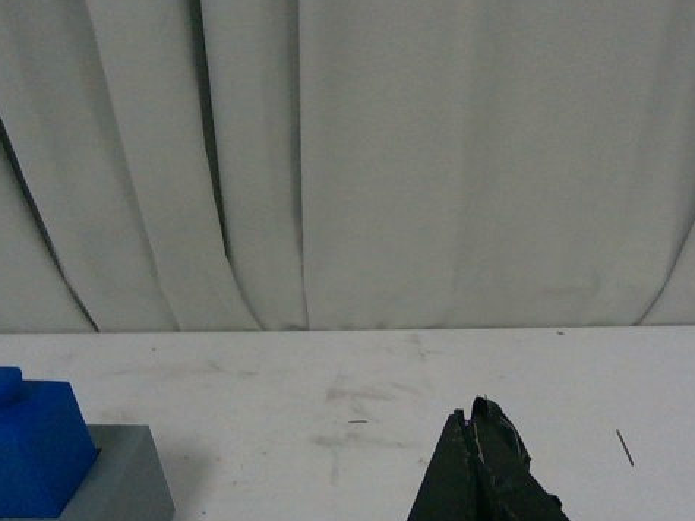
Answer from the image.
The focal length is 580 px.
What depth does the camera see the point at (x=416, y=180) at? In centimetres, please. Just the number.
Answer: 48.3
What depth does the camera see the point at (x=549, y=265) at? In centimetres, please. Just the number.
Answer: 52.3
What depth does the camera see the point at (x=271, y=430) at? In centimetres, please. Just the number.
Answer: 46.4
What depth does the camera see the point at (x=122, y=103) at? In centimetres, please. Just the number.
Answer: 45.0
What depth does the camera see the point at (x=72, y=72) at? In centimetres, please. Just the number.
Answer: 45.3
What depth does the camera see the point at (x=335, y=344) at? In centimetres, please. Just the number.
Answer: 56.2
